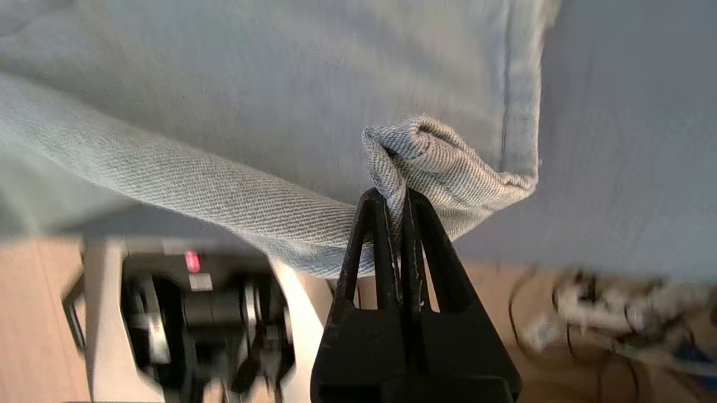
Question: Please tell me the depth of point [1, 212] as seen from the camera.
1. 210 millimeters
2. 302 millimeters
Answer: 1.

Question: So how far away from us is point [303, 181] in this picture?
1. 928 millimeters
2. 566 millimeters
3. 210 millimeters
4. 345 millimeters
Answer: 3.

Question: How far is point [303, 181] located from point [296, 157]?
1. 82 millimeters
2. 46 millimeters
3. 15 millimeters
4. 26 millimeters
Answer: 3.

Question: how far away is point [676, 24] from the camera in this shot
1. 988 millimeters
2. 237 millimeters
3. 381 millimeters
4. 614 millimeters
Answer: 2.

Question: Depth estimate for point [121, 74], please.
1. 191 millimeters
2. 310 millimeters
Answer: 1.

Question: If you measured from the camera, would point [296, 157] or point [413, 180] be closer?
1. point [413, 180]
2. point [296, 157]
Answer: 1.

